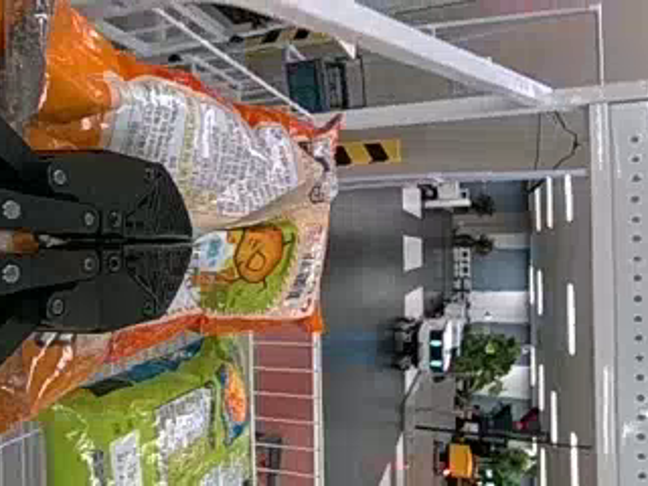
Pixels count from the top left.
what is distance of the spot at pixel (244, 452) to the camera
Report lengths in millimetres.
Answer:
390 mm
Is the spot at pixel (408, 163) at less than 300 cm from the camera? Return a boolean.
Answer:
true
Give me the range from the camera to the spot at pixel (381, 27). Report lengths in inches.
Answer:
9.5 in
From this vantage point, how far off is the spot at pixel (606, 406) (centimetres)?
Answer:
36.3 cm
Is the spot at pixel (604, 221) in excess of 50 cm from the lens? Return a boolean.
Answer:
false
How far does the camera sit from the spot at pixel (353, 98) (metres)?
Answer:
1.942 m
